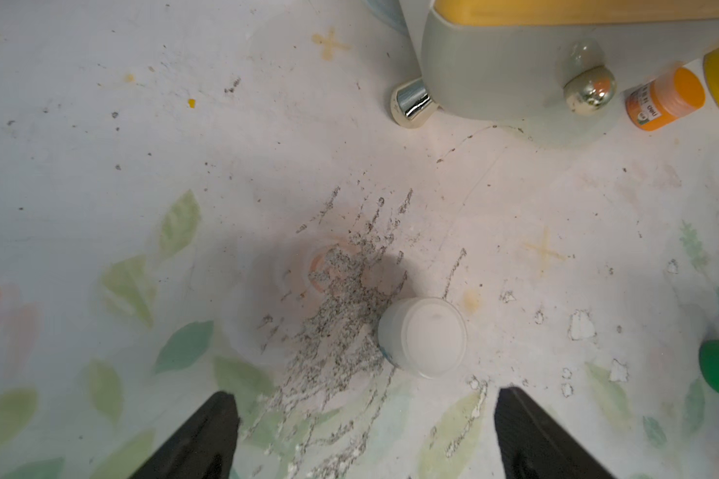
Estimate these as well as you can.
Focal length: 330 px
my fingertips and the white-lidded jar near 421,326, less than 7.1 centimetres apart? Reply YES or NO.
YES

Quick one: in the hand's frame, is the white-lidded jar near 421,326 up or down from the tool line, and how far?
down: 2.1 centimetres

